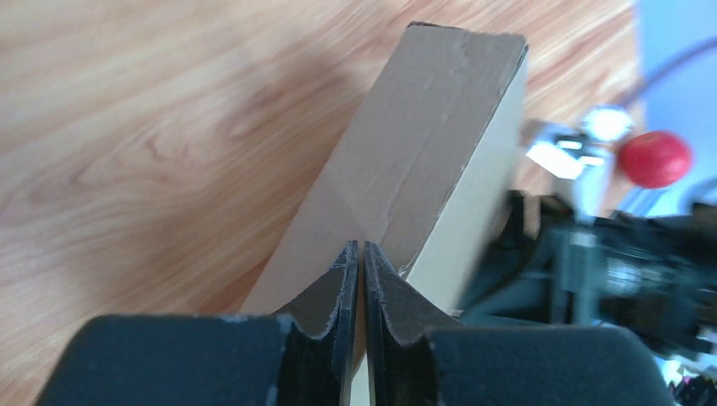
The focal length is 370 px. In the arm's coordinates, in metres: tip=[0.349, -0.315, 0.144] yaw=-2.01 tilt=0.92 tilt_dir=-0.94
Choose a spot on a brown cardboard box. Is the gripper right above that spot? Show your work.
Brown cardboard box: at (407, 190)
Where the gripper would land: (266, 212)
Offset right in the picture ~ 0.018 m
Offset up in the picture ~ 0.024 m
Picture right, in the arm's axes = (cos(yaw), sin(yaw)) = (cos(-2.01), sin(-2.01)) = (-0.425, -0.905)
Picture up, in the arm's axes = (-sin(yaw), cos(yaw)) = (0.905, -0.425)
Move = offset right * picture right + offset up * picture up = 0.018 * (-0.425, -0.905) + 0.024 * (0.905, -0.425) = (0.014, -0.026) m
New position = tip + move = (0.349, -0.315) + (0.014, -0.026) = (0.363, -0.341) m
Length of the move = sqrt(0.014**2 + (-0.026)**2) = 0.030 m
Lined up (within 0.02 m)? 0.030 >= 0.02, so no
